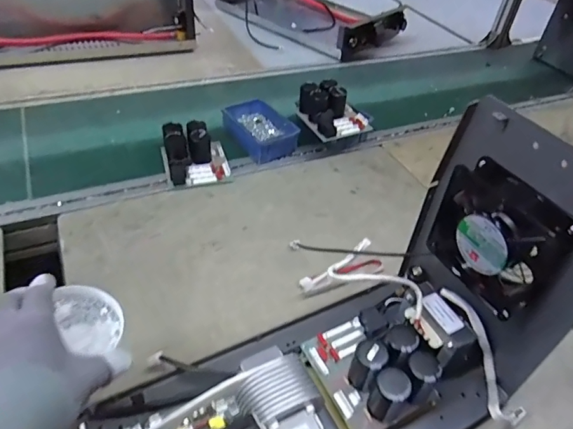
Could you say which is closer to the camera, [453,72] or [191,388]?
[191,388]

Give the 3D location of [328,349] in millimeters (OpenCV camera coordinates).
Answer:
(49, 156, 505)

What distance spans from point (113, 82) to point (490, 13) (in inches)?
66.70

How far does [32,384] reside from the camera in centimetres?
29.5

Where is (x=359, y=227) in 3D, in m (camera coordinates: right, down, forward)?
(0.123, 0.022, 0.729)

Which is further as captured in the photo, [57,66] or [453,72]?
[453,72]

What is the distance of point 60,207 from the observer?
70.0 centimetres

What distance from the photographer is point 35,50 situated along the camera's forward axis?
1063 mm

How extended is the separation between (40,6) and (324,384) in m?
1.149

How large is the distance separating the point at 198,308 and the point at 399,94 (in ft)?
2.943

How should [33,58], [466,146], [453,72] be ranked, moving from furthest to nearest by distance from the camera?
[453,72] → [33,58] → [466,146]

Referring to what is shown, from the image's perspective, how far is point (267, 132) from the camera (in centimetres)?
87.1

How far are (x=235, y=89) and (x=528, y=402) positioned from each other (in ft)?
2.672

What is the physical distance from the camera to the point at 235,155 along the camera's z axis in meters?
0.820

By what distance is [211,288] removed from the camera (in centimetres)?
60.5

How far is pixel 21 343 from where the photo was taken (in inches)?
12.41

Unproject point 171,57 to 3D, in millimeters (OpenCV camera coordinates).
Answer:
(-300, -412, 1161)

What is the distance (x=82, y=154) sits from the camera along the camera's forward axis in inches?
31.45

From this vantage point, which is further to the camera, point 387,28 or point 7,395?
point 387,28

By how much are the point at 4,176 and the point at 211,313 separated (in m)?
0.439

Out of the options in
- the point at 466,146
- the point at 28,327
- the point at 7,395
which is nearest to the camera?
the point at 7,395

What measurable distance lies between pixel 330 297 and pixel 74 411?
13.91 inches

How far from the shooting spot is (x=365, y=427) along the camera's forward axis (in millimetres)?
448
